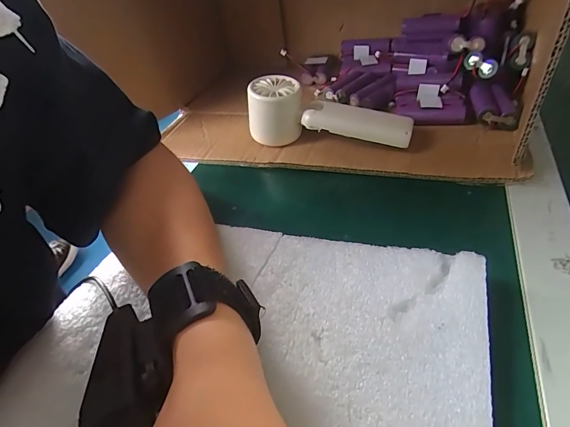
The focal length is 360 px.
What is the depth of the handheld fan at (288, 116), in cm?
35.9
